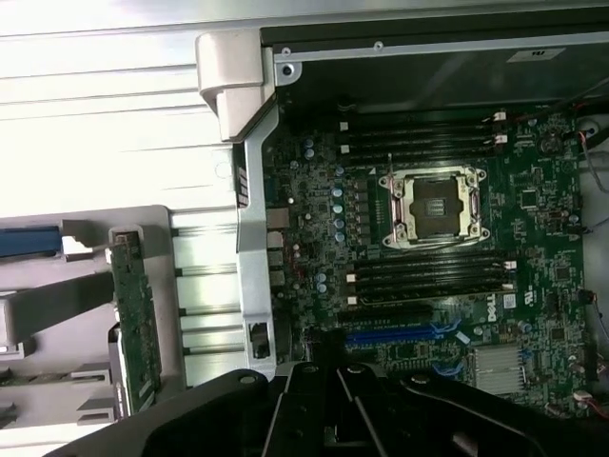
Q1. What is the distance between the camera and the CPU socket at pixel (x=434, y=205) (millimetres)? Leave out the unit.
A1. 350

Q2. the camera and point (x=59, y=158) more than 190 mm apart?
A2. Yes.

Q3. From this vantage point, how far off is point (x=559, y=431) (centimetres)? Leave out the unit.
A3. 7.7

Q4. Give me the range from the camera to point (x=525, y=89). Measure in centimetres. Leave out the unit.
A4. 31.2

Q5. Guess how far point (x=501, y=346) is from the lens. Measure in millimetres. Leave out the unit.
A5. 355

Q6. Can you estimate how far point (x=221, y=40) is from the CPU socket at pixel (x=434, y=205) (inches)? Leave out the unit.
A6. 9.4

